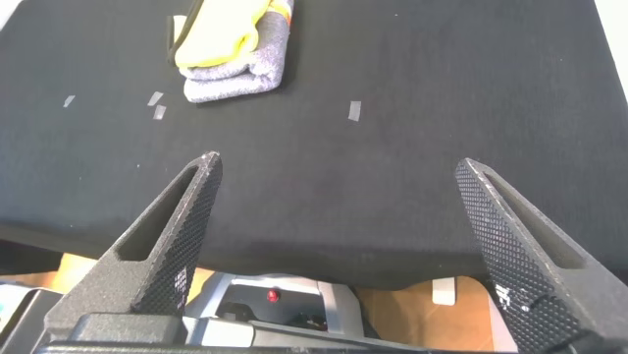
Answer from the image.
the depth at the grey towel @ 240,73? I'd estimate 46.1 cm.
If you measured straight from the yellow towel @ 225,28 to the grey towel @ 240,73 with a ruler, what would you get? Close to 6.2 cm.
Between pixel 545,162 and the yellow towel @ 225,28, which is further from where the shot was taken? The yellow towel @ 225,28, it's more distant.
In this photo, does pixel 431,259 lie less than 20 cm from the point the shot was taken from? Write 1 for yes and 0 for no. 0
